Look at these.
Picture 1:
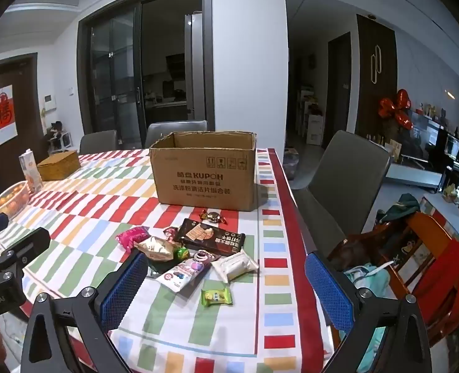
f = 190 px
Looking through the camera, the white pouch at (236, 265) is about 27.8 cm away.
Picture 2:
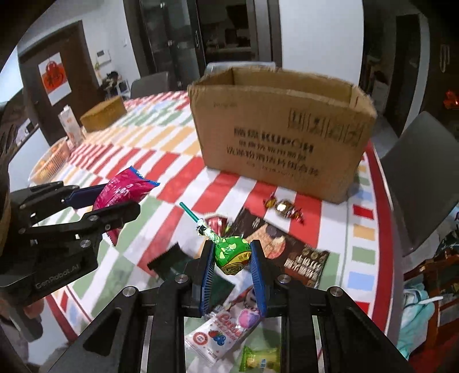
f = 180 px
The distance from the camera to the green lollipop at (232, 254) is 10.6 cm.
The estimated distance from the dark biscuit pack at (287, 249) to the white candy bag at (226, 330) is 10.6 cm.
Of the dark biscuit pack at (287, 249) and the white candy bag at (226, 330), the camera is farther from the dark biscuit pack.
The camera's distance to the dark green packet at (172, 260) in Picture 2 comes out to 19.2 cm.
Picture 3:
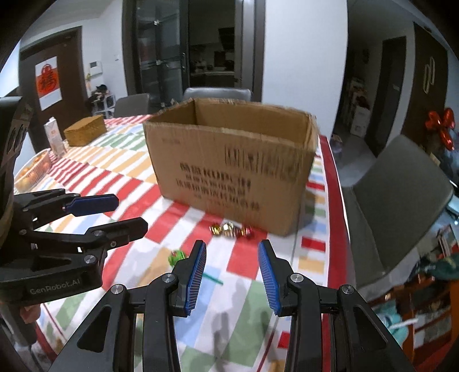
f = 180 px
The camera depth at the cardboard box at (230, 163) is 20.0 cm.
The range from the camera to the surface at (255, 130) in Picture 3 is 30.8 cm.
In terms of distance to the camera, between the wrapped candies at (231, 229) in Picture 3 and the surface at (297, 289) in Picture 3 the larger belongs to the wrapped candies at (231, 229) in Picture 3.
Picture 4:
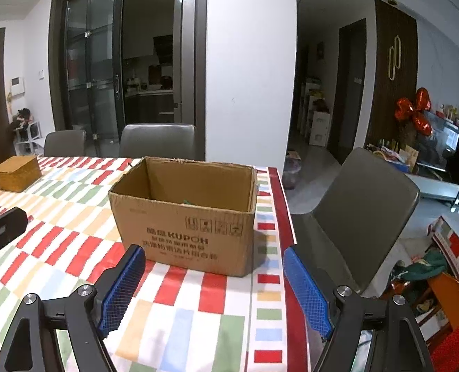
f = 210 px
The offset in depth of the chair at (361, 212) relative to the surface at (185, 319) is 35.2 cm.
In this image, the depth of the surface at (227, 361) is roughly 22.1 cm.
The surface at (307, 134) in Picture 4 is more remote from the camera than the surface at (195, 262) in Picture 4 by 324.1 cm.
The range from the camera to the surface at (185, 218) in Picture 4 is 29.6 cm.
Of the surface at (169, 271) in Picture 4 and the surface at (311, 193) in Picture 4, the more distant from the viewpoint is the surface at (311, 193) in Picture 4.
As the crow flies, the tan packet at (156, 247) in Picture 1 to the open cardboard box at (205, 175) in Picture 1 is 19.1 cm.
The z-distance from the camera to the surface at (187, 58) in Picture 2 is 131.5 cm.
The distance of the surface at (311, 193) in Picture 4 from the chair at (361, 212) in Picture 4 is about 150.9 cm.
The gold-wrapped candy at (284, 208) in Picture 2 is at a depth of 22.6 cm.
